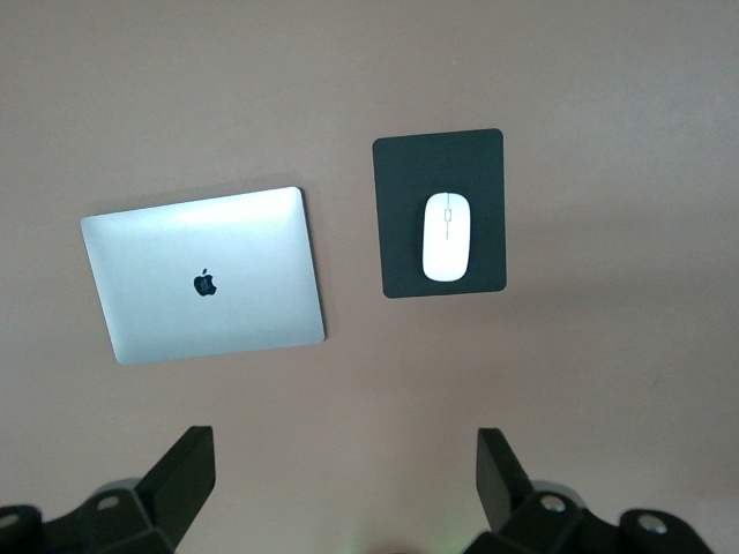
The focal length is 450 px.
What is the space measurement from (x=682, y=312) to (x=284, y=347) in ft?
1.785

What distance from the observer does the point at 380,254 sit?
59.8 cm

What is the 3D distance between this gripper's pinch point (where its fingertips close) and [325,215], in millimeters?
455

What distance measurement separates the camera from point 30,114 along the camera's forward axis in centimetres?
58.1

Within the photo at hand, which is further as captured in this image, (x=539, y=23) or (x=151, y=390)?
(x=151, y=390)

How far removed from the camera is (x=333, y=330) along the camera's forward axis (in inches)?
24.50

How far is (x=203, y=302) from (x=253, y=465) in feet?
0.852

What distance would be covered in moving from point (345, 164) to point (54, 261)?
16.88 inches

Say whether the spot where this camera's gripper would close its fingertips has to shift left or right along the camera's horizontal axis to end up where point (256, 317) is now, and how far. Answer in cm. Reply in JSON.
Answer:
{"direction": "left", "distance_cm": 14.9}

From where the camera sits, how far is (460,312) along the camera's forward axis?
61.0 cm

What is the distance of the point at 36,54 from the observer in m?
0.566

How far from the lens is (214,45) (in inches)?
21.82

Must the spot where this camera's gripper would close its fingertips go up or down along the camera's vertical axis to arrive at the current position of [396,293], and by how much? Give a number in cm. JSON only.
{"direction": "up", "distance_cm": 4.6}

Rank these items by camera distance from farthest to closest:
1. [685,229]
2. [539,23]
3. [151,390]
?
[151,390]
[685,229]
[539,23]

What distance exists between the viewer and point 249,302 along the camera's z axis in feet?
1.997

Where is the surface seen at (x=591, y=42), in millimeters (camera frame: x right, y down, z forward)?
(264, -290, 535)

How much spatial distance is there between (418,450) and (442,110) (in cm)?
47.2

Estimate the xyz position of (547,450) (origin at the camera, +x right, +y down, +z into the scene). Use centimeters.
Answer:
(25.3, 24.5, 64.5)

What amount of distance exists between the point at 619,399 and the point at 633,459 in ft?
0.322

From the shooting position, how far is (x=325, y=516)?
68.3 centimetres

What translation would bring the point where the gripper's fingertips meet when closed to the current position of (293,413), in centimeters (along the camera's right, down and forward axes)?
(-10.5, 12.9, 48.6)

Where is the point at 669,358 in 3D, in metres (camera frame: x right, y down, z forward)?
(0.407, 0.105, 0.610)

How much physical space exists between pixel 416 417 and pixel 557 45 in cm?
51.8

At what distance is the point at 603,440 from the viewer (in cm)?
63.8

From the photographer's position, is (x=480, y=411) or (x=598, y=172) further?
(x=480, y=411)

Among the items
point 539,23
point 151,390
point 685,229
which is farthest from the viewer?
point 151,390

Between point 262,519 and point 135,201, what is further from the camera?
point 262,519
